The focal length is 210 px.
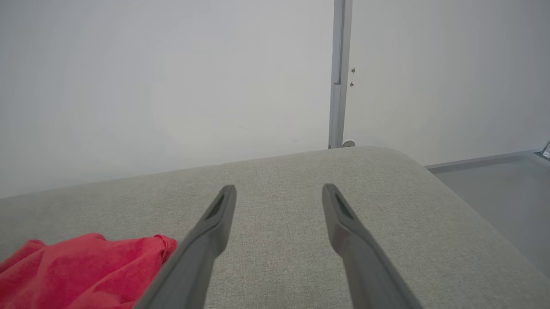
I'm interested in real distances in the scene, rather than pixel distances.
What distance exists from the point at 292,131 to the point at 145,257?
47.1 centimetres

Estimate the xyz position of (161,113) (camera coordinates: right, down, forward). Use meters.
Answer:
(-0.291, -0.103, 0.549)

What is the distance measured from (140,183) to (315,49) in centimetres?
48.7

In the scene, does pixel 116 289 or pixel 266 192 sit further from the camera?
pixel 266 192

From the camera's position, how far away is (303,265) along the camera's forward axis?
0.25 m

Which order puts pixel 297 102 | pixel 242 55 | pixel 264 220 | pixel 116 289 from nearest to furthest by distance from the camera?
pixel 116 289 < pixel 264 220 < pixel 242 55 < pixel 297 102

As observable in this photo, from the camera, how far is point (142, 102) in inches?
20.83

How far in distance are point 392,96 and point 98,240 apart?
30.25 inches

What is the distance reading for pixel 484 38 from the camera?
1.978 ft

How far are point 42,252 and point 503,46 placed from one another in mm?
1132

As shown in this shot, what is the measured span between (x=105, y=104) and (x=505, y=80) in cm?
120.4

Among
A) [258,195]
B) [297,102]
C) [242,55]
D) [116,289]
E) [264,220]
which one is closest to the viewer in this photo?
[116,289]

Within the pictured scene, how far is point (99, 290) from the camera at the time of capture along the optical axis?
0.19 metres

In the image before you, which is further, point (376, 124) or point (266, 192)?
point (376, 124)

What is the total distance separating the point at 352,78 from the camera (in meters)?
0.62

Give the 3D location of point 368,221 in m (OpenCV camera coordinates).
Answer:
(0.127, 0.092, 0.291)

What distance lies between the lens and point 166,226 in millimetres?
308

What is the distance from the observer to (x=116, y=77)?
49.0cm

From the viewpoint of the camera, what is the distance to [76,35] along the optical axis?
436 millimetres

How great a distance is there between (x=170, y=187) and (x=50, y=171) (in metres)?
0.51

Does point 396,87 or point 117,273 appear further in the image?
point 396,87

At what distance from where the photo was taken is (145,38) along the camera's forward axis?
45.7 cm

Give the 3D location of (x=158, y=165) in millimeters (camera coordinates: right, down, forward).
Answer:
(-343, 35, 627)
